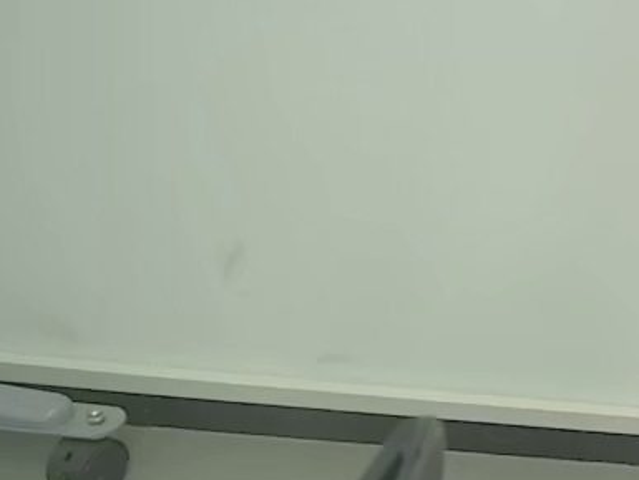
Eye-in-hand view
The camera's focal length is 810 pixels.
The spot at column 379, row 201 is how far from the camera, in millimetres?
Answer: Its depth is about 714 mm.
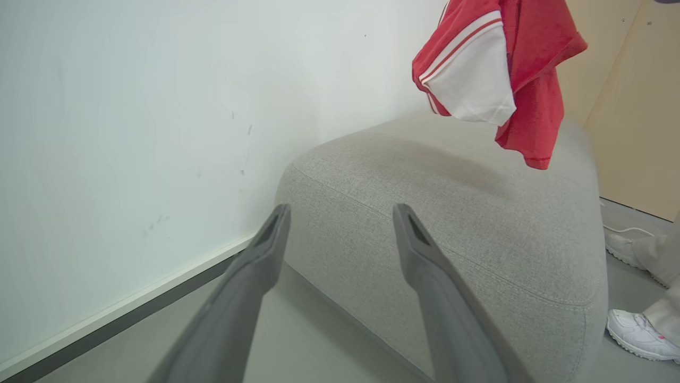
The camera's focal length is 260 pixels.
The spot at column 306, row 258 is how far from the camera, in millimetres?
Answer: Its depth is about 495 mm.
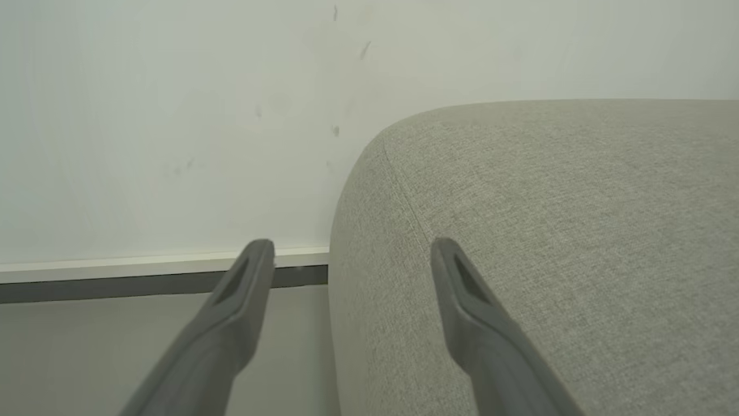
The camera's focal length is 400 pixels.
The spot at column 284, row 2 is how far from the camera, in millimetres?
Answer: Its depth is about 405 mm.
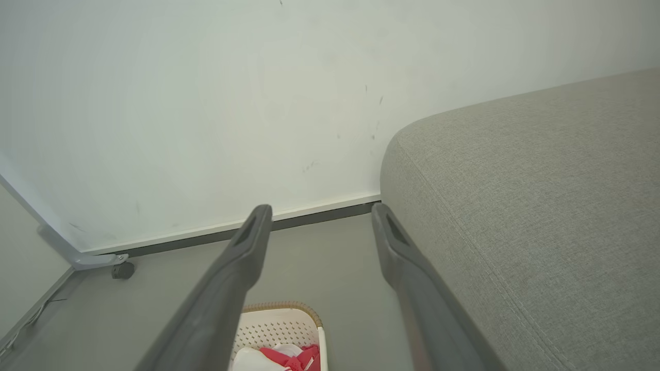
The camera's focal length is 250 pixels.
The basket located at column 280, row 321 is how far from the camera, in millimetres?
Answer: Its depth is about 474 mm.
